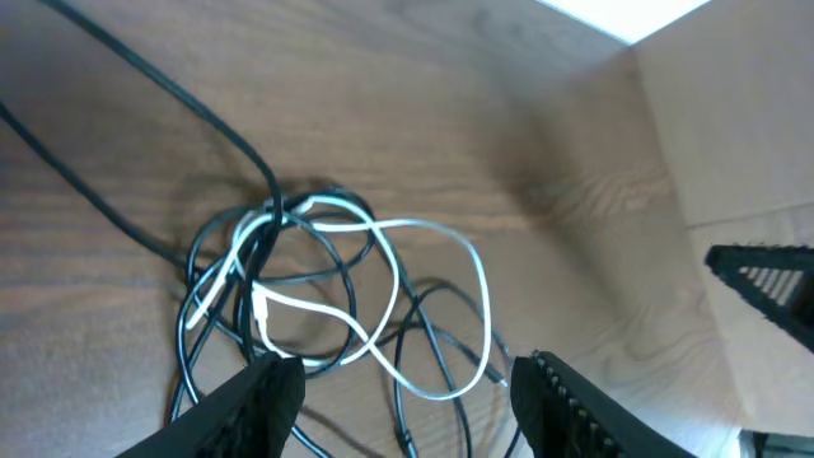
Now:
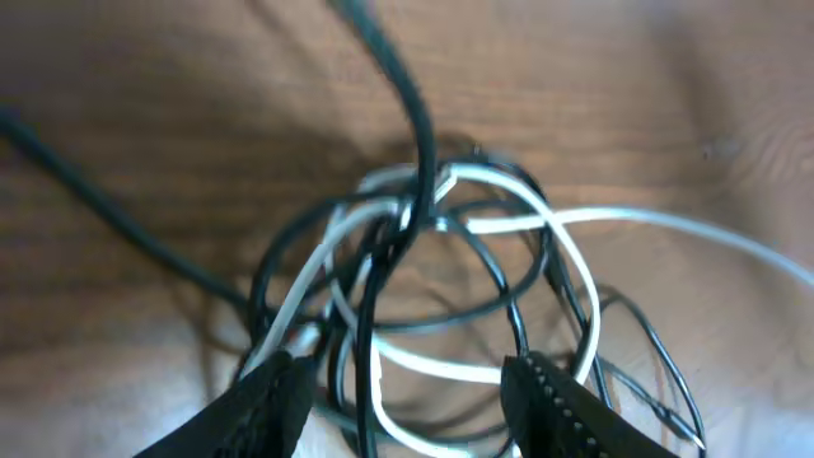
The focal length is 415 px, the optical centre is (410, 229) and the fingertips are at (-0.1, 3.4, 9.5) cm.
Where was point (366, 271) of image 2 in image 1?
[255, 249]
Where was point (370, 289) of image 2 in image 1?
[256, 258]
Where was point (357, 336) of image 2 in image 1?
[246, 283]
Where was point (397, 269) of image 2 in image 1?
[275, 249]
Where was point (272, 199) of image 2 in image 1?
[202, 213]
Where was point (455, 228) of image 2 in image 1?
[307, 227]
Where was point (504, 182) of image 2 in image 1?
[344, 204]
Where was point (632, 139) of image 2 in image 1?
[469, 184]
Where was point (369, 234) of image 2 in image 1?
[260, 231]
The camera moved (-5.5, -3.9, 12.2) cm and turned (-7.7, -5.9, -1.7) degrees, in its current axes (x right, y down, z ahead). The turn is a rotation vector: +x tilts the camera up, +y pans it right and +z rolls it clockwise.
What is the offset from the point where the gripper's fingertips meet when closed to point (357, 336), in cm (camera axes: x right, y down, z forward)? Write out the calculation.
Match in image 1: (246, 283)
Lens distortion: small
Corrected for the turn = (246, 283) rotated by (7.7, 5.9, 1.7) degrees = (294, 222)
Shift in y = 222 - 336 = -114 px
Pixels from centre = 222 - 229 = -7 px
Depth = (focal length * move down - pixels from centre * move ahead) / shift = (415 * (-3.9) - (-7) * 12.2) / (-114) = (-1618.5 - (-85.4)) / (-114) = -1533.1 / (-114) = 13.4 cm
Right of the camera = (x - centre x) * depth / focal length = (357 - 410) * 13.4 / 415 = -1.7 cm
Down from the camera = (y - centre y) * depth / focal length = (336 - 229) * 13.4 / 415 = 3.5 cm
From the fingertips = (right, down, depth) - fingertips = (-1.7, 3.5, 13.4) - (-0.1, 3.4, 9.5) = (-1.6, 0.1, 3.9) cm
Between the fingers? no
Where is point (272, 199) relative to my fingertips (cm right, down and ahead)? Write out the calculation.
Match in image 1: (202, 213)
Lens distortion: small
Corrected for the turn = (202, 213) rotated by (7.7, 5.9, 1.7) degrees = (252, 153)
Shift in y = 153 - 199 = -46 px
Pixels from centre = 153 - 229 = -76 px
Depth = (focal length * move down - pixels from centre * move ahead) / shift = (415 * (-3.9) - (-76) * 12.2) / (-46) = (-1618.5 - (-927.2)) / (-46) = -691.3 / (-46) = 15.0 cm
Right of the camera = (x - centre x) * depth / focal length = (272 - 410) * 15.0 / 415 = -5.0 cm
Down from the camera = (y - centre y) * depth / focal length = (199 - 229) * 15.0 / 415 = -1.1 cm
From the fingertips = (right, down, depth) - fingertips = (-5.0, -1.1, 15.0) - (-0.1, 3.4, 9.5) = (-4.9, -4.5, 5.5) cm
Between the fingers? no
